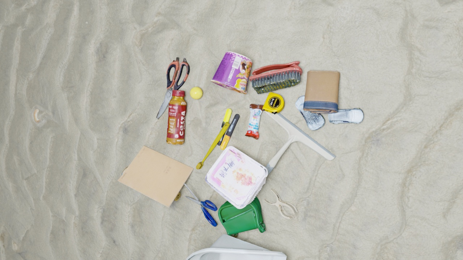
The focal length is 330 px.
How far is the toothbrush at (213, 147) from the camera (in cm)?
104.4
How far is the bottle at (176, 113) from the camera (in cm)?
107.5
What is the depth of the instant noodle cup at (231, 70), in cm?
97.1
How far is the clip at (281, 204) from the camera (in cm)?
96.9
